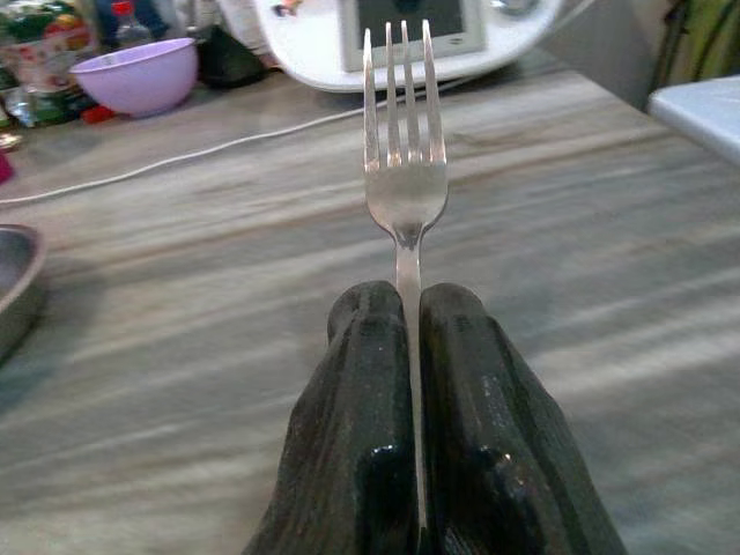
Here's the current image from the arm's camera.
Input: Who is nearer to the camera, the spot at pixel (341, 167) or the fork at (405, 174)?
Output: fork at (405, 174)
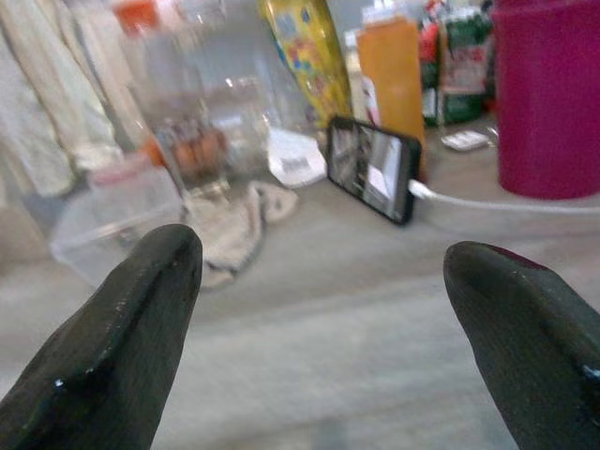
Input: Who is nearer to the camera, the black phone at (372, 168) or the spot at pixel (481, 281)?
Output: spot at pixel (481, 281)
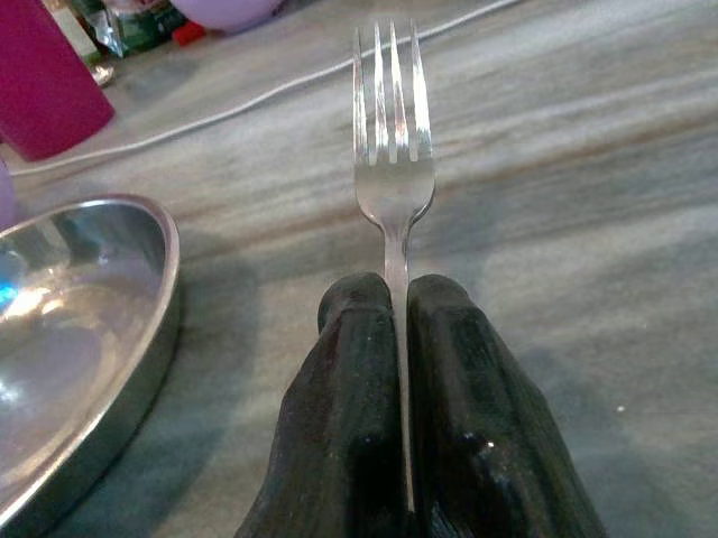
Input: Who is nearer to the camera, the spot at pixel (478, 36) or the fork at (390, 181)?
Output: fork at (390, 181)
